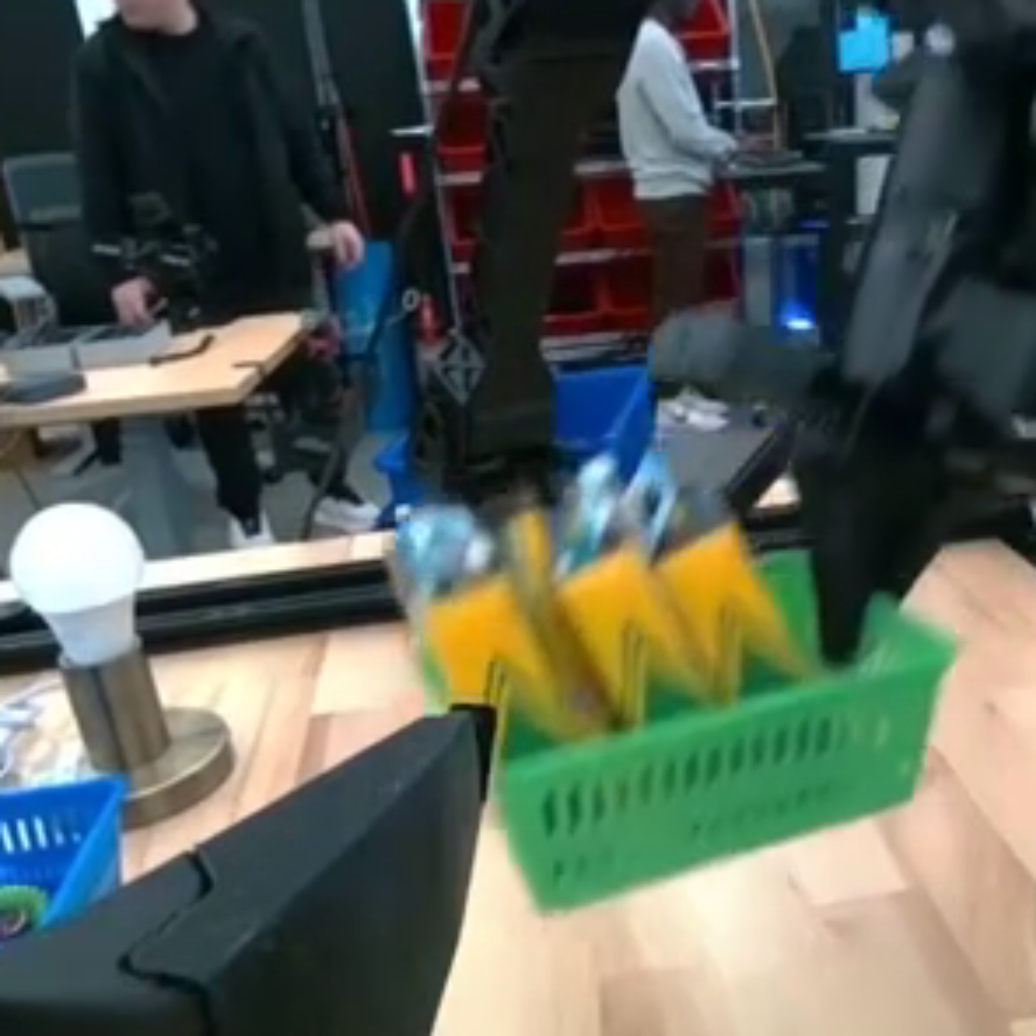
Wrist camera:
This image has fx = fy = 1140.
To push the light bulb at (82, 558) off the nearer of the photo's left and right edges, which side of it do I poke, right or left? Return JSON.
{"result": "right"}
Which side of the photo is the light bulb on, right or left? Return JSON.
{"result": "left"}
